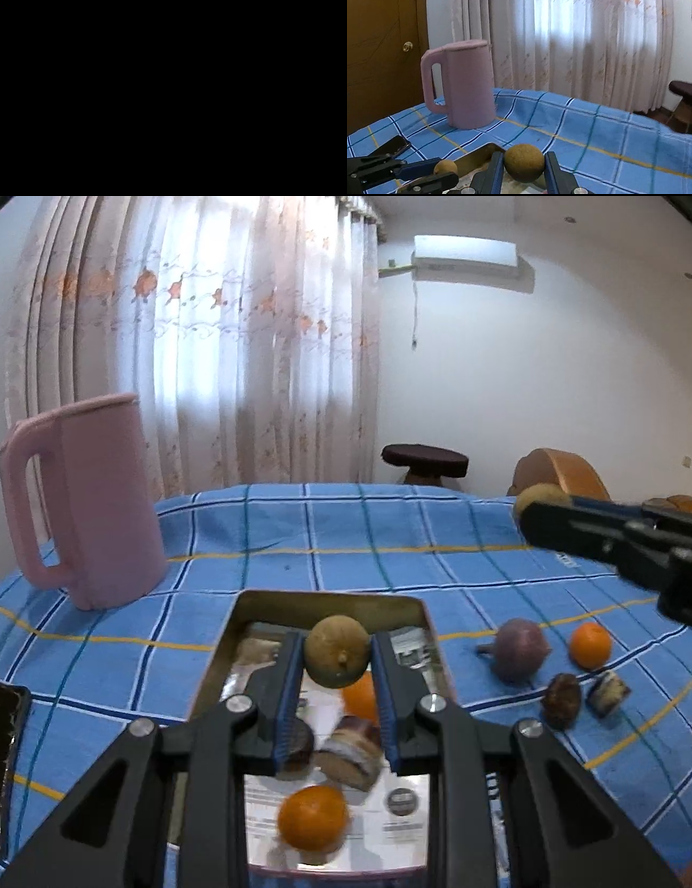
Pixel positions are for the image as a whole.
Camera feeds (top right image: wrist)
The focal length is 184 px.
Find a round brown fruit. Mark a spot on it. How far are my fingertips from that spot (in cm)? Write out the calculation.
Where the fingertips would meet: pixel (523, 160), depth ≈ 12.9 cm
Round brown fruit: pixel (524, 163), depth ≈ 10.7 cm
Forward = object depth − fingertip depth = 10.7 − 12.9 = -2.2 cm
Right of the fingertips ≈ 0.0 cm
Down from the fingertips ≈ -0.4 cm
Total distance = √(forward² + right² + down²) = √((-2.2)² + 0.0² + (-0.4)²) = 2.2 cm
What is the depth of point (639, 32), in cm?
144.0
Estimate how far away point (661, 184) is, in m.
0.246
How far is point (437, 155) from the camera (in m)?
0.354
